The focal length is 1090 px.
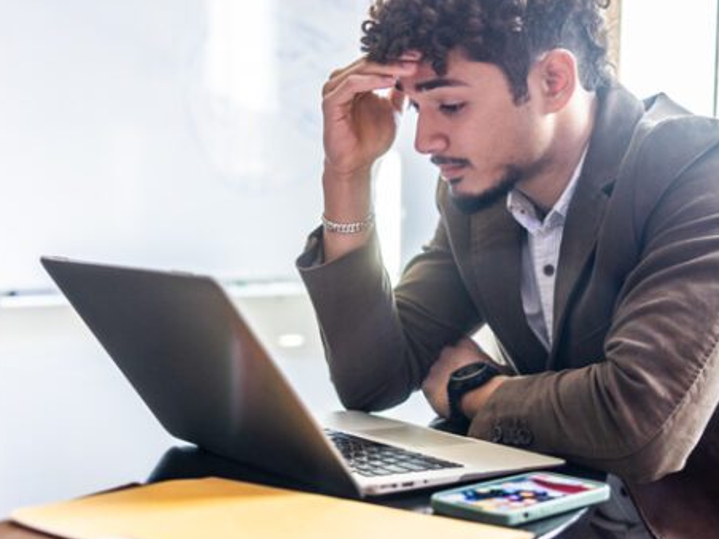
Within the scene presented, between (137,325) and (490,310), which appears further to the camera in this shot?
(490,310)

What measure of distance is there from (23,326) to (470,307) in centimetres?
191

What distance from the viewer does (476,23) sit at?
121cm

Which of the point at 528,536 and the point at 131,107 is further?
the point at 131,107

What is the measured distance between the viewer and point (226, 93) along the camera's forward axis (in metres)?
3.11

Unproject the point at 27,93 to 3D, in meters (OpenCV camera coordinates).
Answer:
(-0.87, -0.46, 2.82)

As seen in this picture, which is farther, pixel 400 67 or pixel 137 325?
pixel 400 67

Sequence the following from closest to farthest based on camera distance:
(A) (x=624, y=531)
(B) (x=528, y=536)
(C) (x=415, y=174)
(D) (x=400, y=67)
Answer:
(B) (x=528, y=536), (A) (x=624, y=531), (D) (x=400, y=67), (C) (x=415, y=174)

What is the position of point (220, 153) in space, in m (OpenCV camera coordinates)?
(-0.40, -0.34, 3.13)

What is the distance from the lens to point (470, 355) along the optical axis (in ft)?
3.86

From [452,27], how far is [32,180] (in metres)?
1.90

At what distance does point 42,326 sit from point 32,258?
233 mm

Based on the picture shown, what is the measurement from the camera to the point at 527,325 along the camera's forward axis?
127cm

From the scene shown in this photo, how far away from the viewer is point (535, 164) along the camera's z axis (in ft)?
4.16

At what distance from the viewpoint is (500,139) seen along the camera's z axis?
4.11 ft

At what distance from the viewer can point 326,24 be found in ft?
10.8

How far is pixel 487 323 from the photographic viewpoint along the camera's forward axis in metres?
1.33

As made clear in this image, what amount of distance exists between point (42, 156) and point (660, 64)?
200 cm

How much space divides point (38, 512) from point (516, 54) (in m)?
0.80

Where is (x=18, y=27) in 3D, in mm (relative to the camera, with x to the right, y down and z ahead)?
(-885, -627, 2792)

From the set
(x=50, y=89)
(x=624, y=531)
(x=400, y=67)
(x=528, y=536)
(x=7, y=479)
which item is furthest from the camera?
(x=50, y=89)

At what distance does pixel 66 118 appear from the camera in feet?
9.46

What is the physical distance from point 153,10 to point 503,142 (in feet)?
6.46
